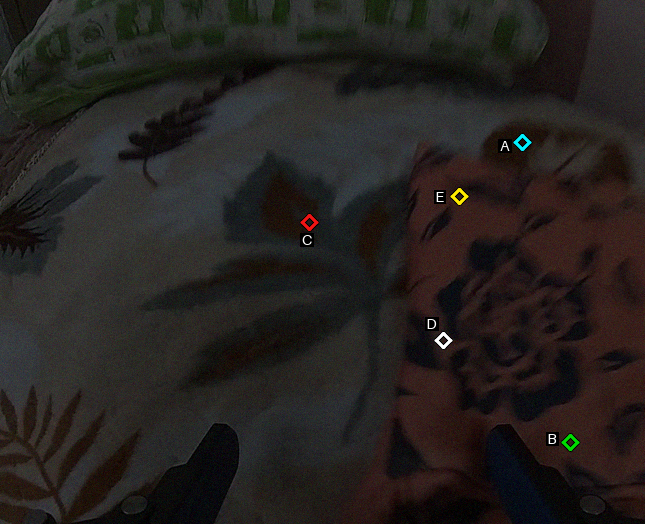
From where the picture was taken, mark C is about 7 inches away.
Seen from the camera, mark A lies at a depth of 9 inches.
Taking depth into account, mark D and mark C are 4 inches apart.
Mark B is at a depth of 4 inches.
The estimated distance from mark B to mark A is 8 inches.
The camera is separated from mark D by 5 inches.
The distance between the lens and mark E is 7 inches.
